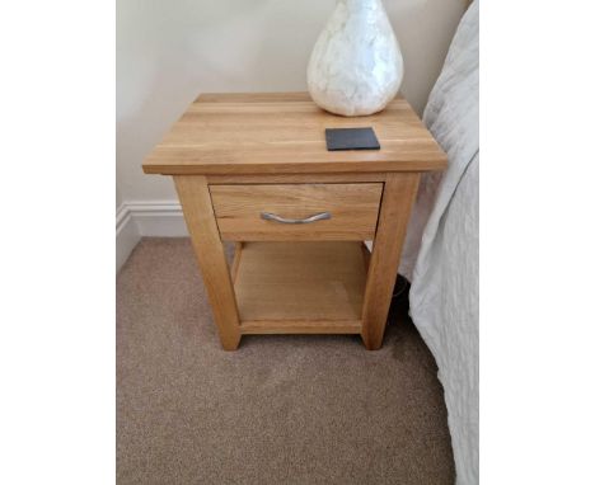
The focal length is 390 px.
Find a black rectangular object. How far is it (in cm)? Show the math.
Pixel: (351, 139)
Edge pixels: (327, 139), (376, 140)
Span in pixels = sqrt((376 - 327)^2 + (140 - 139)^2) = 49 px
Physical span: about 9.7 cm
Depth = focal length * physical span / span in pixels = 390 * 9.7 / 49 = 77.2 cm
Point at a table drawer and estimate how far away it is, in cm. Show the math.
Pixel: (296, 211)
Edge pixels: (215, 212), (378, 210)
Span in pixels = sqrt((378 - 215)^2 + (212 - 210)^2) = 163 px
Physical span: about 32.9 cm
Depth = focal length * physical span / span in pixels = 390 * 32.9 / 163 = 78.7 cm
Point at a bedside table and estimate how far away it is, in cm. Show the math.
Pixel: (295, 210)
Edge pixels: (178, 121), (392, 286)
Span in pixels = sqrt((392 - 178)^2 + (286 - 121)^2) = 270 px
Physical span: about 56.4 cm
Depth = focal length * physical span / span in pixels = 390 * 56.4 / 270 = 81.5 cm
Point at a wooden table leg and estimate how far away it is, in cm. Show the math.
Pixel: (387, 254)
Edge pixels: (368, 348), (403, 173)
Span in pixels = sqrt((403 - 368)^2 + (348 - 173)^2) = 178 px
Physical span: about 38.7 cm
Depth = focal length * physical span / span in pixels = 390 * 38.7 / 178 = 84.8 cm
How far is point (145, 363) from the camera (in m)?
1.073
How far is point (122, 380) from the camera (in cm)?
103.7
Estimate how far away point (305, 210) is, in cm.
79.2
